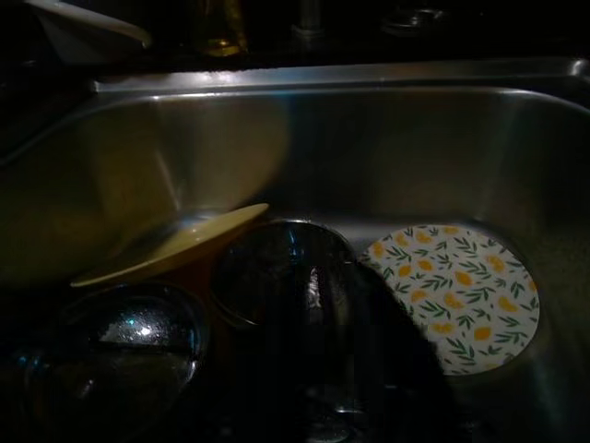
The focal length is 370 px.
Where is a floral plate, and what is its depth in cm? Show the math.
Pixel: (466, 290)
Edges: (416, 226), (512, 357)
Size in the image = sqrt((512 - 416)^2 + (357 - 226)^2) = 162 px
Real size ≈ 17.2 cm
Distance from the camera = focal length * real size / size in the image = 370 * 17.2 / 162 = 39.3 cm
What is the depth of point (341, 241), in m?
0.384
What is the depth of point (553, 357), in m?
0.314
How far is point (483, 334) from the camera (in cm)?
34.4
